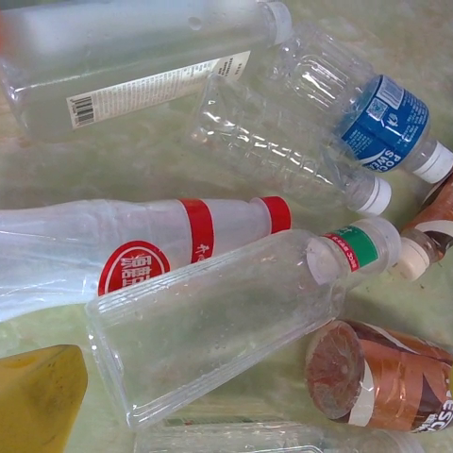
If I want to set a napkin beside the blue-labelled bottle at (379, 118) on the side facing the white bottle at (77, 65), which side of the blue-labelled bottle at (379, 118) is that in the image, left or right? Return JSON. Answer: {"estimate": "left"}
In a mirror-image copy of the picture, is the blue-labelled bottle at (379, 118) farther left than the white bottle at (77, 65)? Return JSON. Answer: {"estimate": "yes"}
